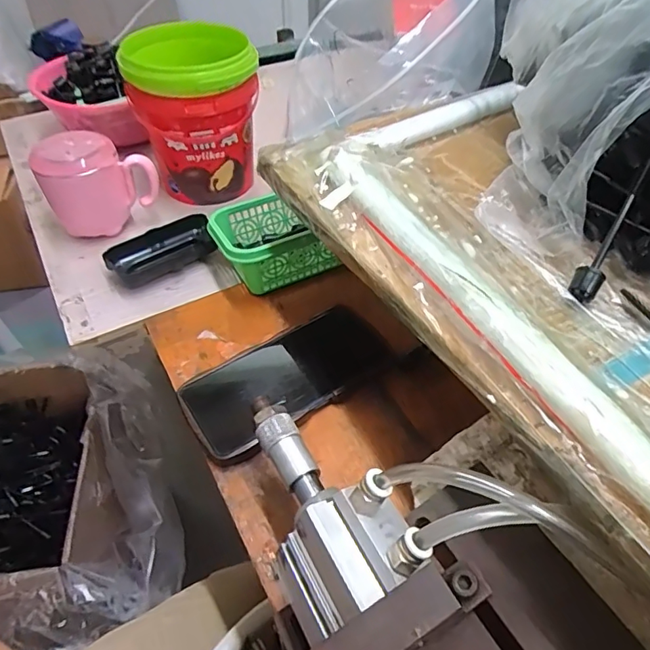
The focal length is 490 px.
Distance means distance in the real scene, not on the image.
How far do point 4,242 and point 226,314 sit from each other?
50.11 inches

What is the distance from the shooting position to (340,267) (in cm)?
48.2

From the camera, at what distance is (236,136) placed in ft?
1.707

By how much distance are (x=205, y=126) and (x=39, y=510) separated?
1.922 ft

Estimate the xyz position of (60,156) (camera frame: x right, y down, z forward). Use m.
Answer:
(-0.246, -0.157, 0.456)

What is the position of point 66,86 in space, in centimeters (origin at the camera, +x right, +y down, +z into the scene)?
(-32.4, -29.9, 61.3)

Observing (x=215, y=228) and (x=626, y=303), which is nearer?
(x=626, y=303)

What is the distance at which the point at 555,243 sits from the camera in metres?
0.286

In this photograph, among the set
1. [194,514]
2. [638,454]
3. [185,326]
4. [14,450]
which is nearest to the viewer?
[638,454]

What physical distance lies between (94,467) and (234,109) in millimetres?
485

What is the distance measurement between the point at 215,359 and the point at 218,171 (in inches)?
9.22

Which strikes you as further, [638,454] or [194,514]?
[194,514]

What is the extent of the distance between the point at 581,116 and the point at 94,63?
58.5 centimetres

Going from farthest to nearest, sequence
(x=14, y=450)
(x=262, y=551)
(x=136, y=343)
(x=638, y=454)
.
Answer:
(x=136, y=343) → (x=14, y=450) → (x=262, y=551) → (x=638, y=454)

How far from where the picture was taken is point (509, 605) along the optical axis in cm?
24.6

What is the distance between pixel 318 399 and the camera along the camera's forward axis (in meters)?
0.375

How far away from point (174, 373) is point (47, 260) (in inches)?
8.71

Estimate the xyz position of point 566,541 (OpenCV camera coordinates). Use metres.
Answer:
(0.129, 0.115, 0.260)

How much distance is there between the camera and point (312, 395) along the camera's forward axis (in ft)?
1.240

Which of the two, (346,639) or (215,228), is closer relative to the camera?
(346,639)

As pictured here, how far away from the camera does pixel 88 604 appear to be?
1.836ft

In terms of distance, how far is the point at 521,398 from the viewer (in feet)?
0.730

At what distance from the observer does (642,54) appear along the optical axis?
228 mm
